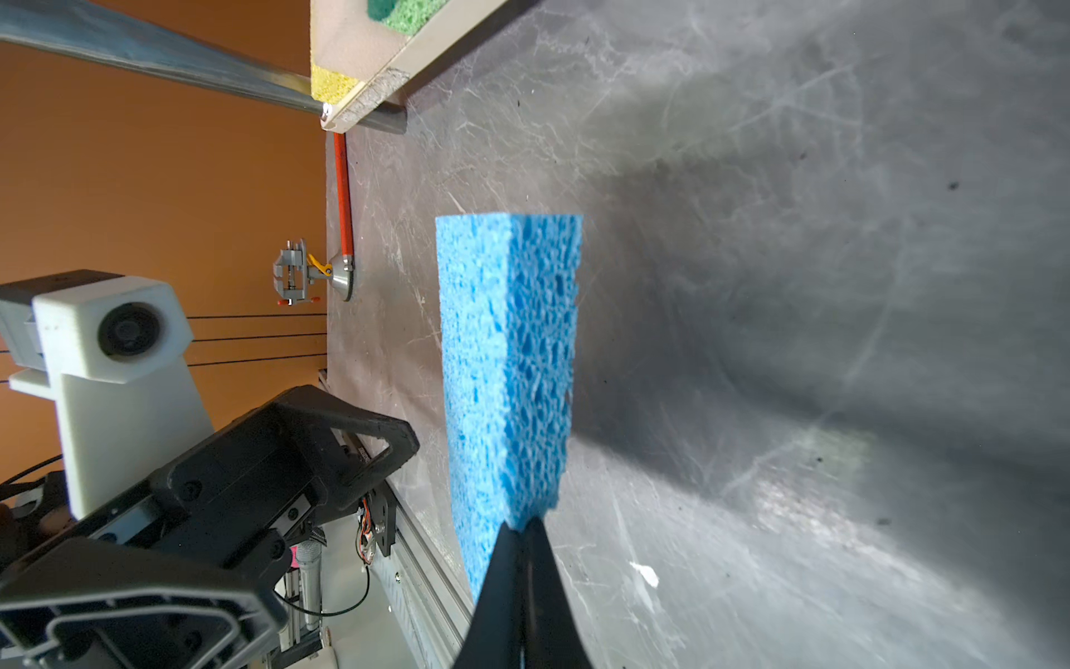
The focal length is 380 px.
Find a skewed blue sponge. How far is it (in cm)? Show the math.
Location: (507, 256)
Edge pixels: (508, 214), (516, 529)
Span in the image = sqrt((516 - 508)**2 + (529 - 214)**2) = 315 px
Physical span ~ 6.6 cm
Distance = focal length * physical span / span in the image = 380 * 6.6 / 315 = 8.0 cm
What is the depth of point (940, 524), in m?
0.09
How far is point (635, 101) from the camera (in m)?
0.16
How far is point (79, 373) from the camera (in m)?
0.14
